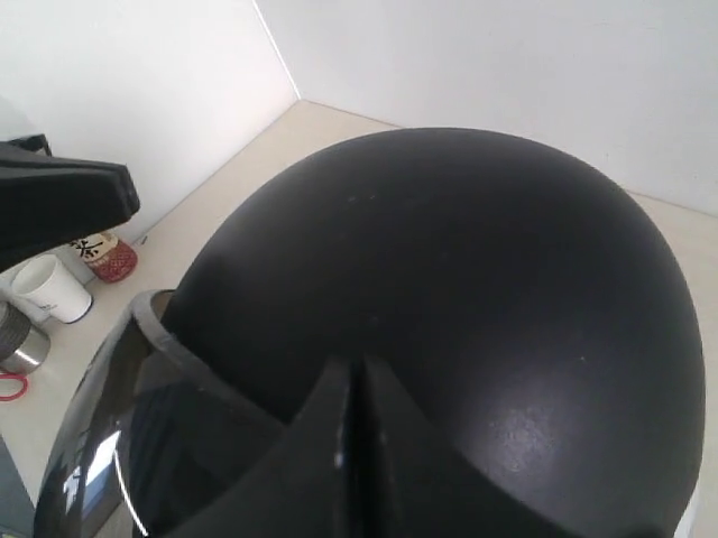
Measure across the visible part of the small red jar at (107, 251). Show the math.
Real span ≈ 6.1 cm
Endpoints: (90, 267), (121, 240)
Span in pixels = √((121 − 90)² + (267 − 240)²) = 41 px
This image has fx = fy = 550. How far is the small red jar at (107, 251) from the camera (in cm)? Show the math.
Distance from the camera = focal length × real span ÷ span in pixels = 550 × 6.1 ÷ 41 = 81.8 cm
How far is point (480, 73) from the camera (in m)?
0.681
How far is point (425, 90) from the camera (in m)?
0.783
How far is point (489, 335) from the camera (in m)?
0.139
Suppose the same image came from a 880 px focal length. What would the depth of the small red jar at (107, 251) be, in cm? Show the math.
Distance from the camera = focal length × real span ÷ span in pixels = 880 × 6.1 ÷ 41 = 130.9 cm
